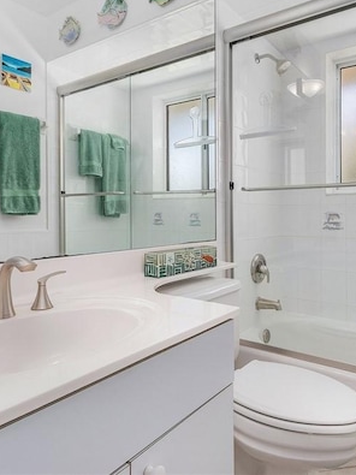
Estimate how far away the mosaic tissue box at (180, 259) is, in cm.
131.9
